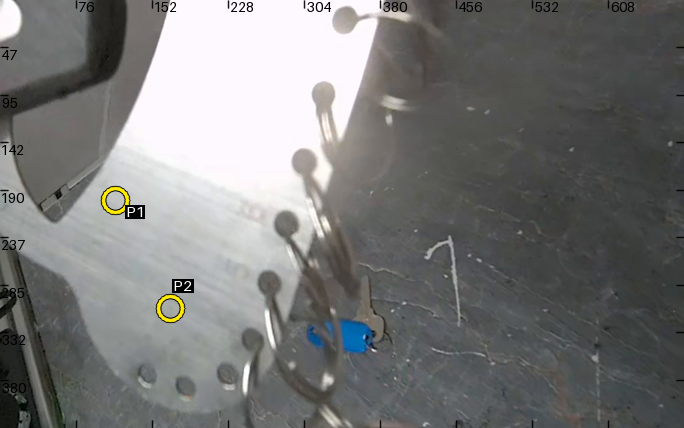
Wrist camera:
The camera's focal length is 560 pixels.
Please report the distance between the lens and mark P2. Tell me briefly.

About 10.0 cm.

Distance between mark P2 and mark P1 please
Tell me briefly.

Close to 2.2 cm.

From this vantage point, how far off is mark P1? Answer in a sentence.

It's about 9.8 cm away.

